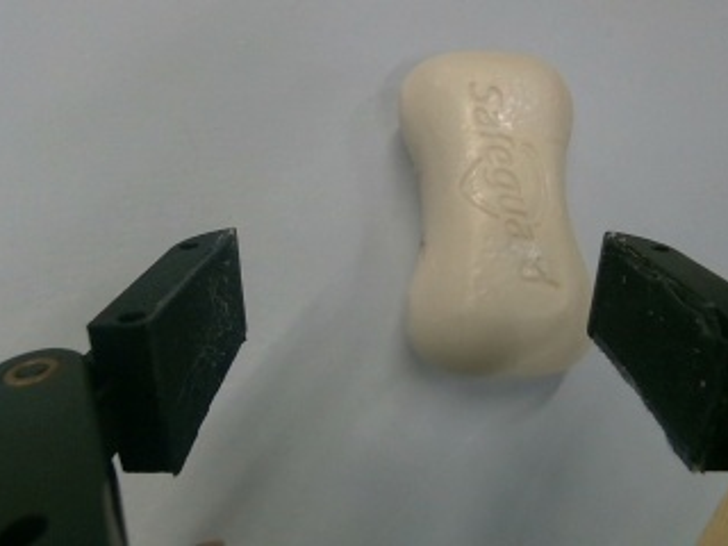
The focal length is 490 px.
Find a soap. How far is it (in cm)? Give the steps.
Pixel: (492, 214)
Edges: (490, 52), (500, 373)
Size in the image = sqrt((500 - 490)**2 + (373 - 52)**2) = 321 px
Real size ~ 8.9 cm
Distance from the camera = focal length * real size / size in the image = 490 * 8.9 / 321 = 13.6 cm
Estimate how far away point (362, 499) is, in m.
0.135
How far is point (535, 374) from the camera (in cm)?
12.8
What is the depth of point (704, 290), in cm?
7.8
